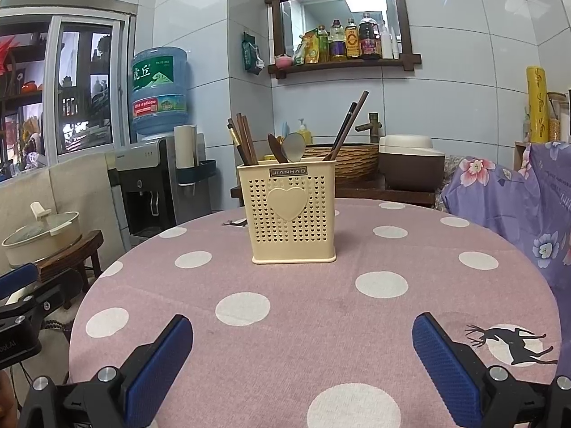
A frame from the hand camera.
To pick up the basket, how wide is it across?
A) 10.1 inches
B) 2.7 inches
C) 19.7 inches
D) 5.2 inches
D) 5.2 inches
Of the table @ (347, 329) and the basket, which sits deeper in the scene?
A) the table
B) the basket
B) the basket
How far does the basket @ (288, 213) sit from the table?
A) 11.8 inches
B) 7.7 inches
B) 7.7 inches
